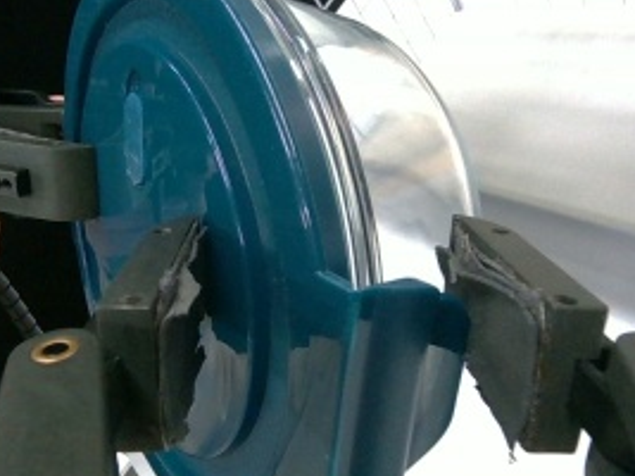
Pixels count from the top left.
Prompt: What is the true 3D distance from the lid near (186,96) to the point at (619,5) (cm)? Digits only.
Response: 35.3

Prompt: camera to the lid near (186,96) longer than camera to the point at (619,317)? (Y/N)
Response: N

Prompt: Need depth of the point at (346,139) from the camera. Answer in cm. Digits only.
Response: 8.3

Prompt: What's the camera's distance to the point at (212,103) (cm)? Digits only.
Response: 9.2

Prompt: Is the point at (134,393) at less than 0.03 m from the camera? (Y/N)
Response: N

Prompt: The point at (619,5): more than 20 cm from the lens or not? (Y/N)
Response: Y

